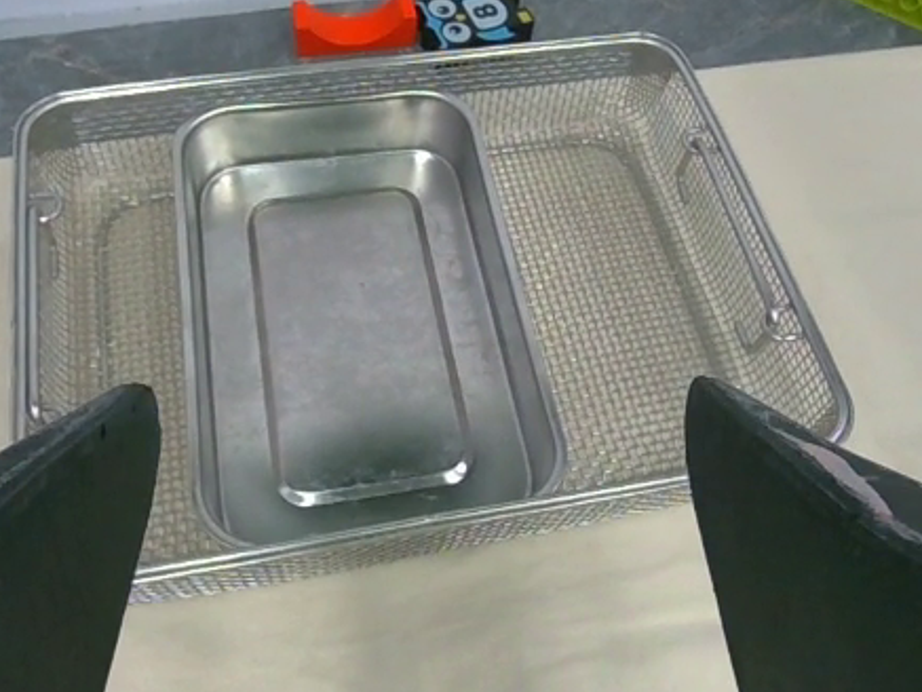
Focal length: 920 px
Q1. What forward advance puts the fingertips level with the slim steel handle located at (697, 144) in mm? Format: JSON
A1. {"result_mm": 282}

Q2. Tell me the distance from the camera to the small inner tray located at (361, 359). Give it in mm. Format: JSON
A2. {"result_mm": 452}

Q3. Gripper needs to go left or right to reach the small inner tray located at (361, 359)? Format: JSON
A3. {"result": "left"}

Q4. how much do we shift the wrist sideways to center the fingers on the slim steel handle located at (697, 144)
Give it in mm. Format: JSON Count left as positive.
A4. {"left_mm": -145}

